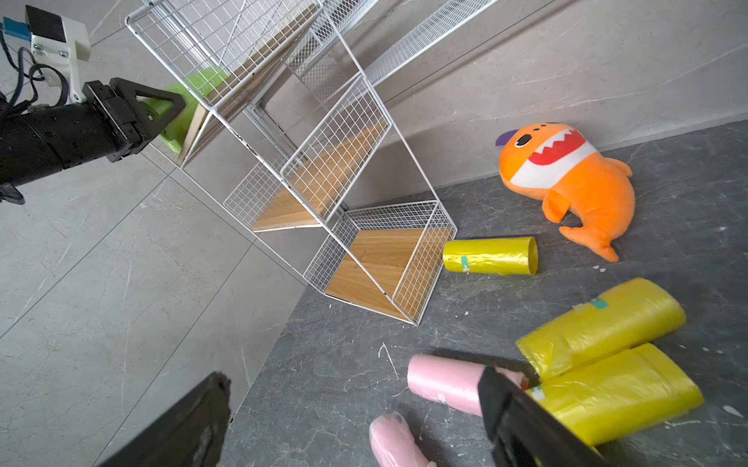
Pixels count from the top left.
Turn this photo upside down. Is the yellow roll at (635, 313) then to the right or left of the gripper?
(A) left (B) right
(A) left
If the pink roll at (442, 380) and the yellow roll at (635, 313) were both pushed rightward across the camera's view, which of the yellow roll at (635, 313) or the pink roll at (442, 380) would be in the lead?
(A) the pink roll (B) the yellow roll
(B) the yellow roll
